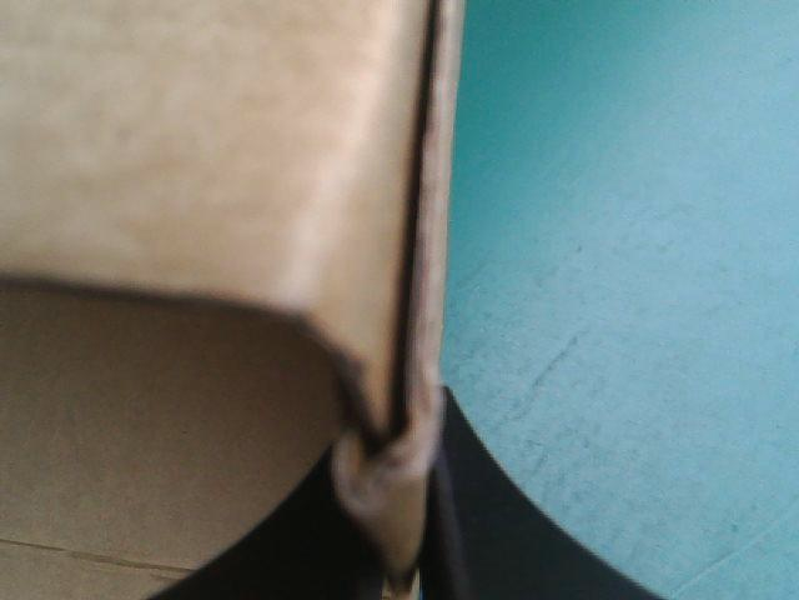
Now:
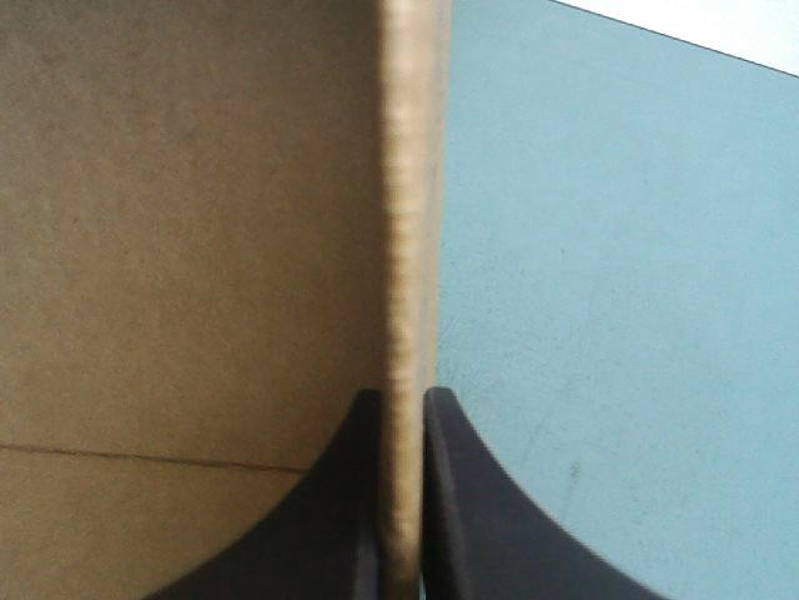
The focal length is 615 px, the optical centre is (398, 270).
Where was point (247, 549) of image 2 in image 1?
on the gripper
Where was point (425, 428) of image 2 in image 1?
on the gripper
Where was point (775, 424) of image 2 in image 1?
out of view
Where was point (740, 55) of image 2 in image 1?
out of view
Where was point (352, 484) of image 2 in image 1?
on the gripper
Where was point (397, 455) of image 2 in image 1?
moved
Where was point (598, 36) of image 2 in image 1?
out of view
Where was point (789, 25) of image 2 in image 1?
out of view
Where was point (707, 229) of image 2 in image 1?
out of view
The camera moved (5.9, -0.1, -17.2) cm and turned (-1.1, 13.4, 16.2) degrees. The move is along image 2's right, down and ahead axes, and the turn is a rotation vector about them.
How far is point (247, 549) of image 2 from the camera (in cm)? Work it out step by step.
Same point in image 1: it moves with the camera, so can't triangulate
Estimated depth ≈ 6.8 cm
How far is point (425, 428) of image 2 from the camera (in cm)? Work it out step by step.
Same point in image 1: it moves with the camera, so can't triangulate
Estimated depth ≈ 10.1 cm
